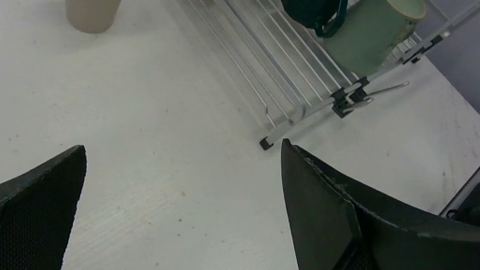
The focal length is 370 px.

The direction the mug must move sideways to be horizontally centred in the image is left.
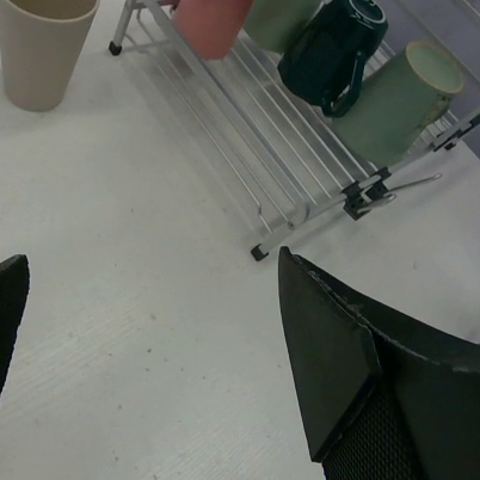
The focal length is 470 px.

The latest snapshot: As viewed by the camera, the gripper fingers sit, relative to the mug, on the left.
